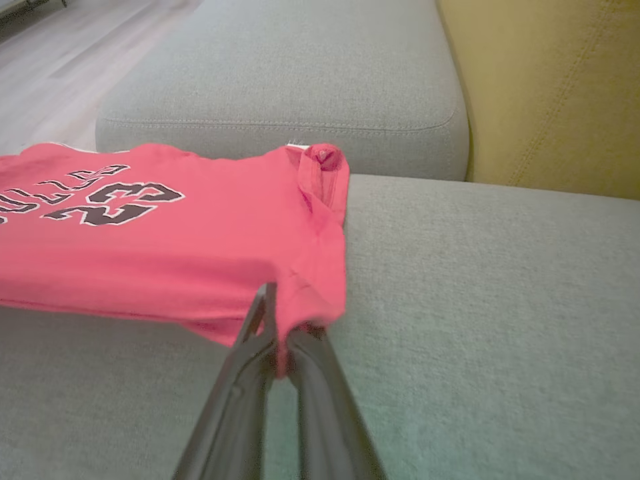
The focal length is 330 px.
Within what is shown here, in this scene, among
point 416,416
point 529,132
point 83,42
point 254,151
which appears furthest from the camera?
point 83,42

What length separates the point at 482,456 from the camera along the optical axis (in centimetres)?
15.2

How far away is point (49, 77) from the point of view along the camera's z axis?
149.7cm

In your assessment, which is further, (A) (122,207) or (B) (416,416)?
(A) (122,207)

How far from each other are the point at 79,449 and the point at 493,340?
0.756 feet

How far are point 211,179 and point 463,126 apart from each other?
346 mm

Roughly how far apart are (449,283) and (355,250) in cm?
6.4

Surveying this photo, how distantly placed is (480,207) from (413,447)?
7.70 inches

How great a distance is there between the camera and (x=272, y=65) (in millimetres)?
508

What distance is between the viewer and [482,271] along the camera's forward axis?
230mm

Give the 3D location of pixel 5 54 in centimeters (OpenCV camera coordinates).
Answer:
(-190.8, -114.9, 180.3)

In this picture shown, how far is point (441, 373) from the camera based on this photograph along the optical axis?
0.18 meters

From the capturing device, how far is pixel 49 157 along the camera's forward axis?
289 millimetres

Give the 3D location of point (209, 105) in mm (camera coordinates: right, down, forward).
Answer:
(-157, -191, 465)

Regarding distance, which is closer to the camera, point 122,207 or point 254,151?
point 122,207

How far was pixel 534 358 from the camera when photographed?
0.19 meters

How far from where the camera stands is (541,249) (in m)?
0.25

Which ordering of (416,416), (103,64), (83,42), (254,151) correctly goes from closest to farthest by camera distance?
(416,416) < (254,151) < (103,64) < (83,42)

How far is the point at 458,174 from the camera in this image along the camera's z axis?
1.517ft

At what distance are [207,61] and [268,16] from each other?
0.21 m

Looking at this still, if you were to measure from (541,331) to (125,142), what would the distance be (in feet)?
1.75

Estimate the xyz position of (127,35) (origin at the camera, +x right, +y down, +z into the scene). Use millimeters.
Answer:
(-1108, -1186, 1840)

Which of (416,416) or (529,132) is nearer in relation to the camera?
(416,416)
